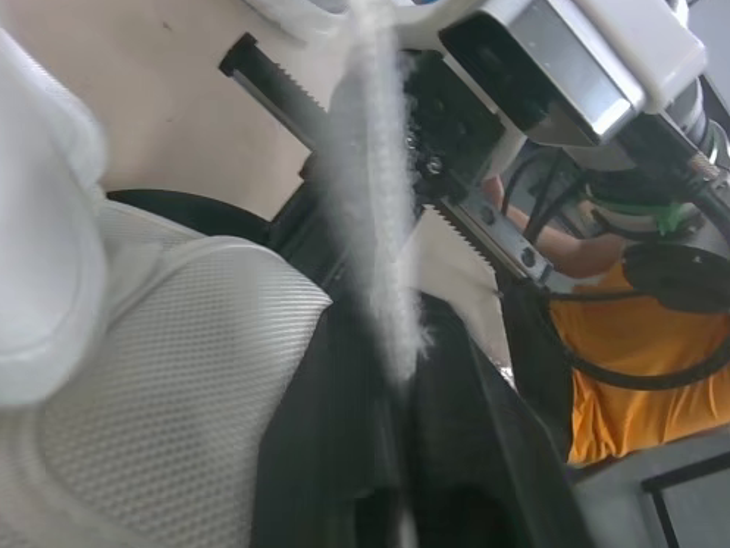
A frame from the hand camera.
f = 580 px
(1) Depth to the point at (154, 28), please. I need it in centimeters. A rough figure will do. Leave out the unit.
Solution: 25
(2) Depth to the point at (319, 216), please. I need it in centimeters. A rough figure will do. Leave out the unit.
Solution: 16
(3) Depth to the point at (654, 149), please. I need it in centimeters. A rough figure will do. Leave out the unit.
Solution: 14
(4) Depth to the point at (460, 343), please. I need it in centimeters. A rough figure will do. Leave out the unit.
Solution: 7
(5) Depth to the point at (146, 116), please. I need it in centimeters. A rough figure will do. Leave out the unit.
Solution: 21
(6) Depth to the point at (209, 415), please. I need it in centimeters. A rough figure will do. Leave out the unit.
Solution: 9
